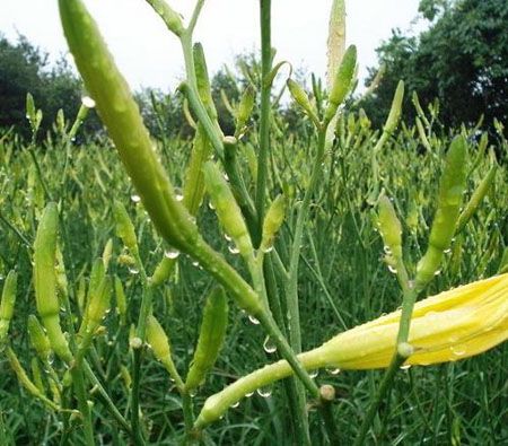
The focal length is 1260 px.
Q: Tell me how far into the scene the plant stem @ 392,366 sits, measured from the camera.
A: 48.9 centimeters
